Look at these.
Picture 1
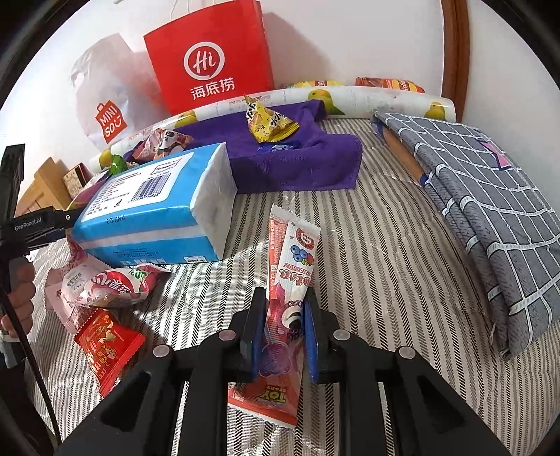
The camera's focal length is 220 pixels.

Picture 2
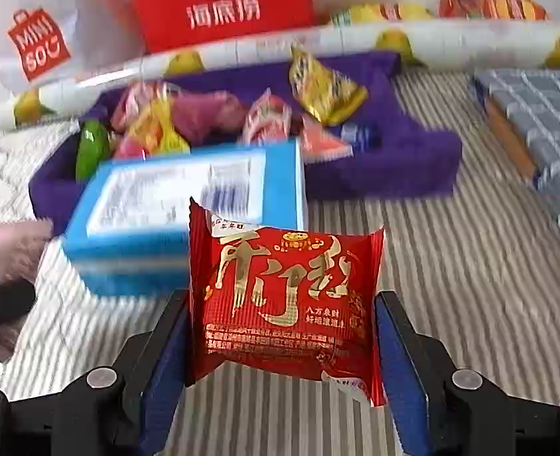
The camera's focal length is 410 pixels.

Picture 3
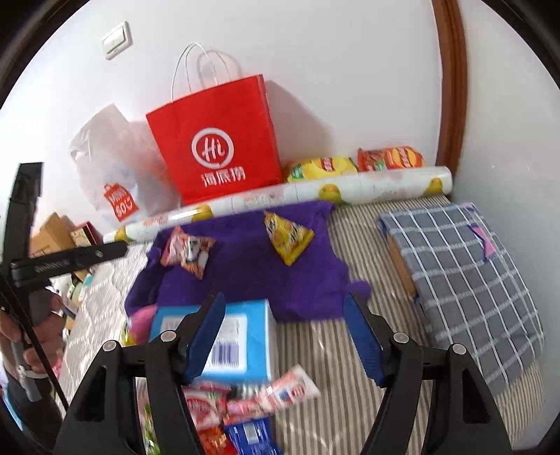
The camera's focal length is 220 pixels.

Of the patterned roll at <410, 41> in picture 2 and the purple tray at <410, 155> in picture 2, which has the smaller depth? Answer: purple tray
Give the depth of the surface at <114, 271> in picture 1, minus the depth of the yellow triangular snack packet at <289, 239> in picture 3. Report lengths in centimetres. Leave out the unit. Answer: -20.9
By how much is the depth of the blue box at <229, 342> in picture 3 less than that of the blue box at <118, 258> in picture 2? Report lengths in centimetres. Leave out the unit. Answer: 4.3
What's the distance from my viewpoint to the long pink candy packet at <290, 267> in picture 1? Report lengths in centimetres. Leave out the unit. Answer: 11.2
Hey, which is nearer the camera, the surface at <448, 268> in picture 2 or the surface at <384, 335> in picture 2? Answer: surface at <384, 335> in picture 2
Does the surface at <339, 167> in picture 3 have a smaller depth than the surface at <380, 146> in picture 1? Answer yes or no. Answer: No.
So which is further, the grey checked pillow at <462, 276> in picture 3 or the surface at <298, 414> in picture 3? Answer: grey checked pillow at <462, 276> in picture 3
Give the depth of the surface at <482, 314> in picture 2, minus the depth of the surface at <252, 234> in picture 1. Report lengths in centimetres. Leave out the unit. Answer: 5.0
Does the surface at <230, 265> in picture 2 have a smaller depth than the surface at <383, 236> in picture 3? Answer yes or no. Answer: Yes.
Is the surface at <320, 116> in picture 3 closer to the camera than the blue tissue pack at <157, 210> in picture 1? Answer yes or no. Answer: No.
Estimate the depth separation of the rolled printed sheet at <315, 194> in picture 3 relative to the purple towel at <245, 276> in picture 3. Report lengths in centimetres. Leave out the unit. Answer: 5.6
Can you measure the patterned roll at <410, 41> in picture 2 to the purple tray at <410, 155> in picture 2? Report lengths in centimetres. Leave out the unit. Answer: 21.9
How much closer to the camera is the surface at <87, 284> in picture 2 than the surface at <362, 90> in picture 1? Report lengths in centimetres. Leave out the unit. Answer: 4.2
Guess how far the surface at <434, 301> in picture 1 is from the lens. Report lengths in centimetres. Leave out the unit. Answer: 11.1
